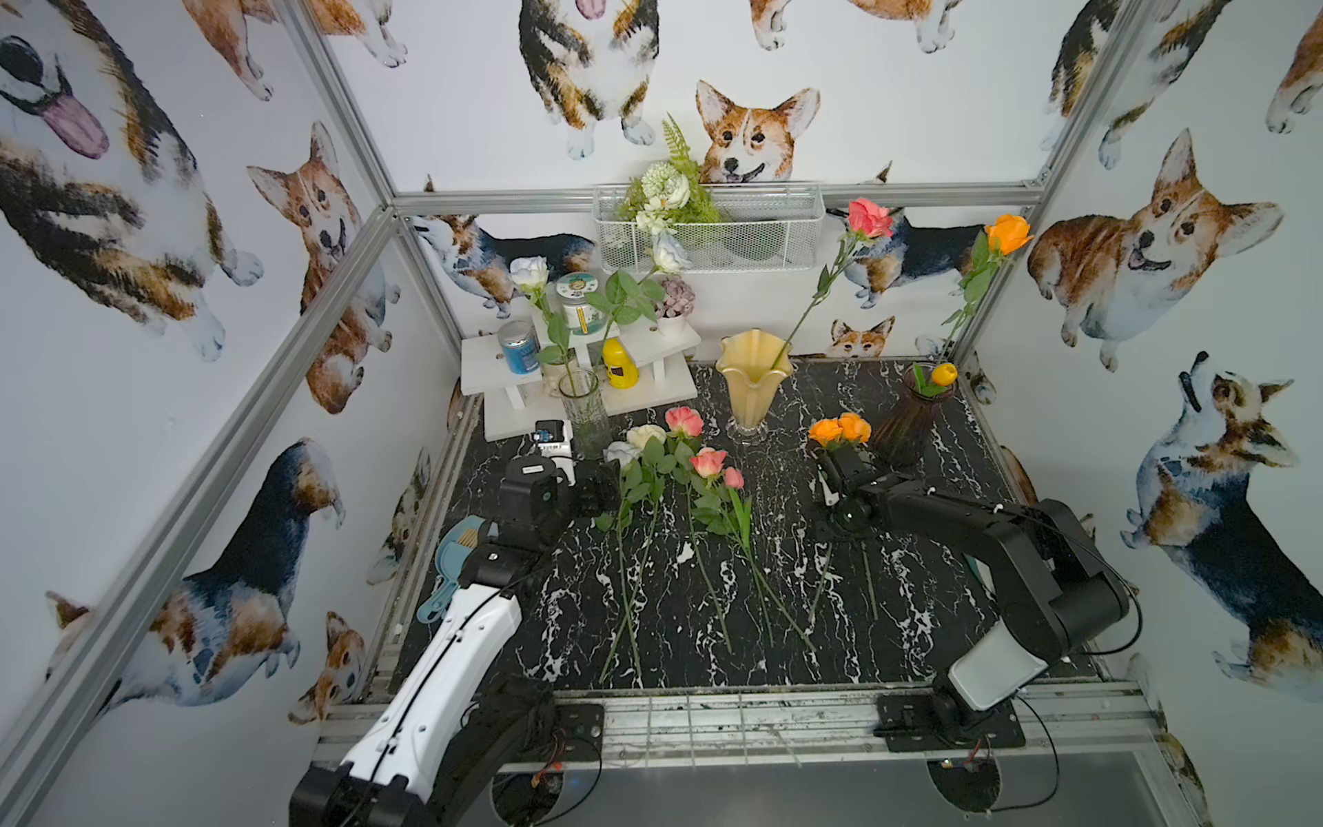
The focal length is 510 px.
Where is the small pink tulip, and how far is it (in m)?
(735, 480), 0.995 m
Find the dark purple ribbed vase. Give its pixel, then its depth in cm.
(932, 384), 81.4 cm
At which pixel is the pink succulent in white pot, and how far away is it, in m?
(670, 314), 1.007 m
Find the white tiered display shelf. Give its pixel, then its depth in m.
(514, 402), 1.124 m
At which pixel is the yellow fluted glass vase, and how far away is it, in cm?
(754, 364), 101.8 cm
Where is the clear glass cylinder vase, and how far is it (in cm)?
(584, 407), 98.9 cm
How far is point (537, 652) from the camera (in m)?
0.828
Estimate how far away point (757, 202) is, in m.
0.936
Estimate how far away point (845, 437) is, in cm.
106.6
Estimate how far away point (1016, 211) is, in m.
0.997
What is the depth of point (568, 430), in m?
0.713
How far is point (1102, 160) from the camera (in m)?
0.847
